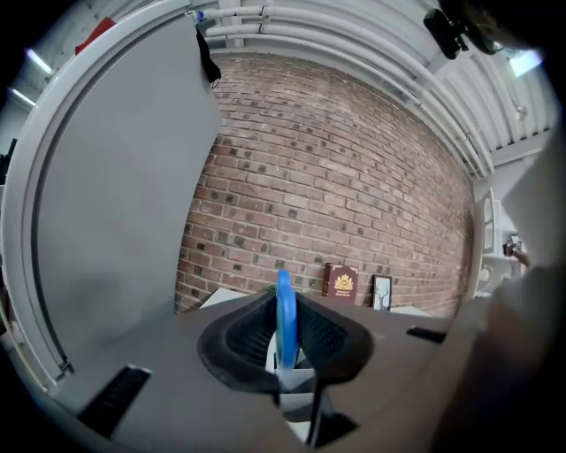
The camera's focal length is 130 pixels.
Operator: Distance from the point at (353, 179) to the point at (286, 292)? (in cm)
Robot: Around 74.2 centimetres.
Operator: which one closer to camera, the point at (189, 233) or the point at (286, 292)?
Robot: The point at (286, 292).
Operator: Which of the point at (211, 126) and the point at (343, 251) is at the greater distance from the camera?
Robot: The point at (343, 251).
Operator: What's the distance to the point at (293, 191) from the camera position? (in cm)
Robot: Around 61.4 centimetres.
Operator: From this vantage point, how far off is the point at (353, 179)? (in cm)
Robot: Around 65.3 centimetres.
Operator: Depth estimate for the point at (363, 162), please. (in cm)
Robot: Around 66.8 centimetres.
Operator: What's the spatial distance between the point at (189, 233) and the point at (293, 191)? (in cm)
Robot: Around 52.8 centimetres.
